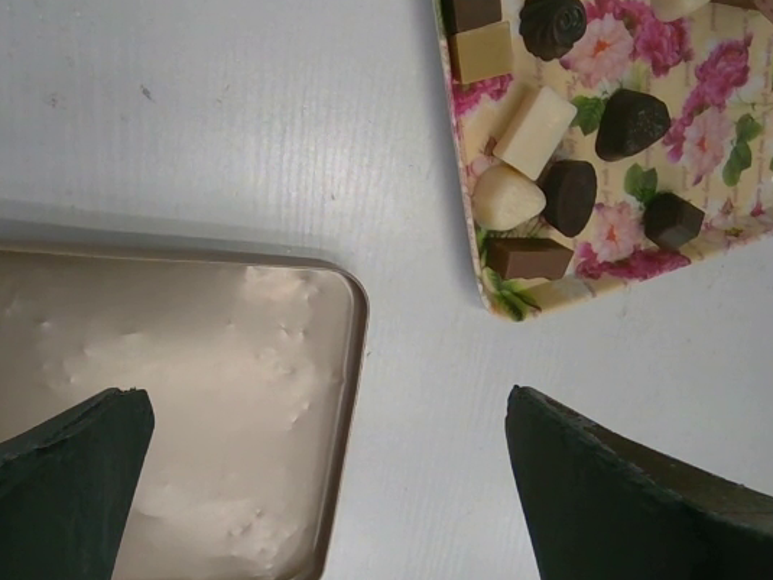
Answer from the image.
Seen through the front of a slide of this image, which side holds the dark chocolate at (633, 119), left or right?
Answer: Right.
To shove the dark chocolate at (633, 119) toward the middle of the image, which side of it do you press on, left or right?
Answer: Right.
Turning the camera which way, left or right, would fail to move the brown chocolate at (522, 259) toward the centre of the frame?
Answer: Left.
